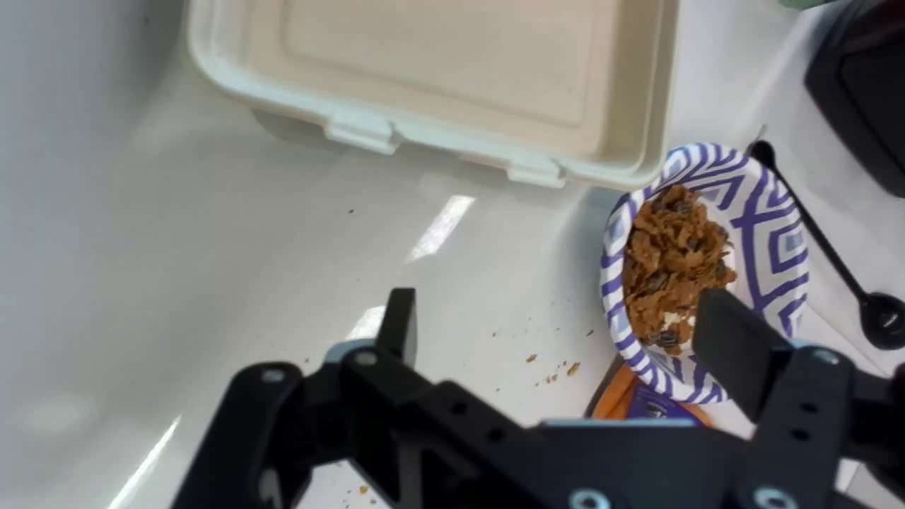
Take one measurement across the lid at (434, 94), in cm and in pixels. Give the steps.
Real size ≈ 21.4 cm
Opposite edges: (234, 94), (669, 94)
Size in pixels = 669 - 234 = 435 px
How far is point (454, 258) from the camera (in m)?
0.283
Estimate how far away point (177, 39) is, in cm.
23.3
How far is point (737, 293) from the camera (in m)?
0.351
